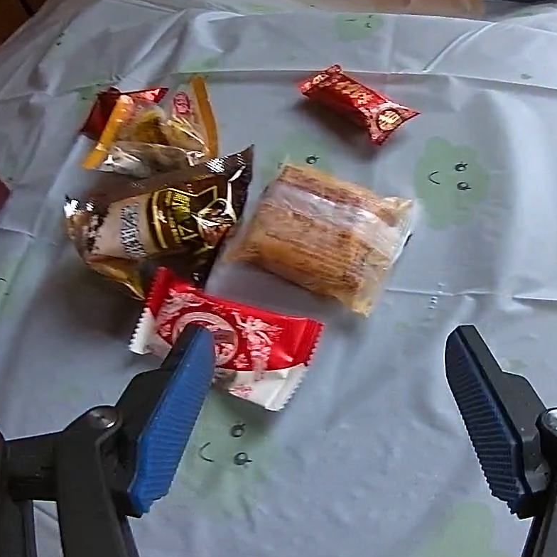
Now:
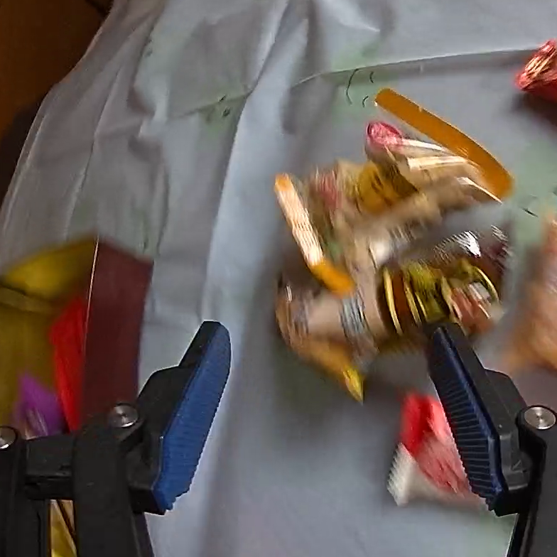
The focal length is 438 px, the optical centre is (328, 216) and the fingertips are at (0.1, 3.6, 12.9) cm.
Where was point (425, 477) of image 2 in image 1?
[159, 333]
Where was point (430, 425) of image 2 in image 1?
[171, 293]
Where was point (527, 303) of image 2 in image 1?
[255, 216]
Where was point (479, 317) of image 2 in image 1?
[221, 233]
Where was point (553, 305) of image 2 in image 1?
[268, 211]
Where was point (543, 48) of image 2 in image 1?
[329, 70]
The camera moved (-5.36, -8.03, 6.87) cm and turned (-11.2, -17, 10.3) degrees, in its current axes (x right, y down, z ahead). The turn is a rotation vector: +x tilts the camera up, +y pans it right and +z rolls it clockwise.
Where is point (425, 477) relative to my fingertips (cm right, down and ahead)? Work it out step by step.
Match in image 1: (159, 333)
Lens distortion: too large to triangulate
Depth ≈ 15.5 cm
Right of the camera ≈ 4.0 cm
Down from the camera ≈ 10.8 cm
From the fingertips = (right, down, depth) − fingertips = (4.0, 10.8, 15.5) − (0.1, 3.6, 12.9) = (3.9, 7.2, 2.6) cm
Is that point where the fingertips would close? no
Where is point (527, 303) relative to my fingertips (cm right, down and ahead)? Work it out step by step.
Match in image 1: (255, 216)
Lens distortion: large, but it mostly cancels out here
Corrected for the turn = (255, 216) rotated by (11.2, 17, -10.3) degrees = (379, 131)
Disparity in y = 131 − 303 = -172 px
Pixels from centre = 131 − 216 = -85 px
Depth = (focal length × move down − pixels from centre × move ahead) ÷ disparity = (438 × (-8.03) − (-85) × 6.87) ÷ (-172) = (-3517.14 − (-583.95)) ÷ (-172) = -2933.19 ÷ (-172) = 17.1 cm
Right of the camera ≈ 8.5 cm
Down from the camera ≈ 3.7 cm
From the fingertips = (right, down, depth) − fingertips = (8.5, 3.7, 17.1) − (0.1, 3.6, 12.9) = (8.4, 0.1, 4.2) cm
Is that point where the fingertips would close? no
